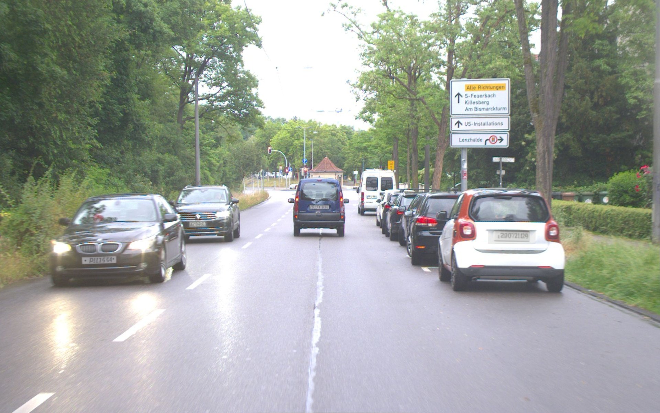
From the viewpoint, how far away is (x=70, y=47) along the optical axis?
4532 cm

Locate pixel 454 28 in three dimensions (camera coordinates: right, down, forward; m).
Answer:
(5.61, -7.60, 51.89)

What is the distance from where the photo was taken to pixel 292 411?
7905 millimetres

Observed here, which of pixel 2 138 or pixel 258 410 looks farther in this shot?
pixel 2 138

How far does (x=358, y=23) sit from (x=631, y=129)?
14.6m

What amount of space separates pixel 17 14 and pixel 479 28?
21094 millimetres

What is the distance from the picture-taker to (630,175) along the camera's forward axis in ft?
165

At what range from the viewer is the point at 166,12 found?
65.3 metres

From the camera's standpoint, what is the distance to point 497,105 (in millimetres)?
38981

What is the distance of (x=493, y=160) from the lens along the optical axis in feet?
200

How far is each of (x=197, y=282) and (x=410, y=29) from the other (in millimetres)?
36467

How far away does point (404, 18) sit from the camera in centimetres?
5818

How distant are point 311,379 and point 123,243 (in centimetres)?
1033

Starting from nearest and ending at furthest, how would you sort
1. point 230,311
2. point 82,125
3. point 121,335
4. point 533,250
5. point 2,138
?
point 121,335 < point 230,311 < point 533,250 < point 2,138 < point 82,125

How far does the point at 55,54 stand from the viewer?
136 feet

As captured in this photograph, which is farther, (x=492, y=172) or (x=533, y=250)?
(x=492, y=172)

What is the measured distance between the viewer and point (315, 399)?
855 centimetres

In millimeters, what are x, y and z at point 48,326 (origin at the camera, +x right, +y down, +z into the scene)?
(-3091, 1359, 13041)

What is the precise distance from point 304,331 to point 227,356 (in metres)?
1.93

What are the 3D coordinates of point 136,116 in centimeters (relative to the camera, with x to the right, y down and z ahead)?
(-1104, -491, 6788)

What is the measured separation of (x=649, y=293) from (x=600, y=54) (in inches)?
1802

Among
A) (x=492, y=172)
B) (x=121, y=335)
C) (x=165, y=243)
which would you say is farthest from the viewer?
(x=492, y=172)
